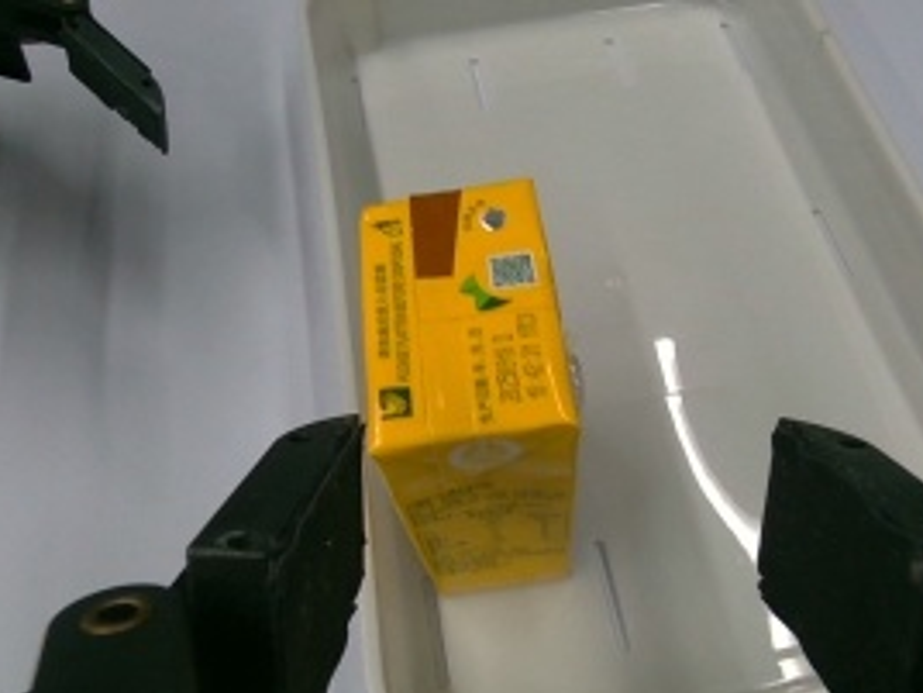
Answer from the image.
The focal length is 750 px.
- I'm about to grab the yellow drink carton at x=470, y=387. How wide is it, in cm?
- 4.0 centimetres.
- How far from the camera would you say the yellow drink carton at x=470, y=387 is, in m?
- 0.147 metres.
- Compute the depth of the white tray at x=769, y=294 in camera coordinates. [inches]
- 11.3 inches.
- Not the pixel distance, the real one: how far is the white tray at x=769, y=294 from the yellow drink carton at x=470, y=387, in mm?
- 183 millimetres.
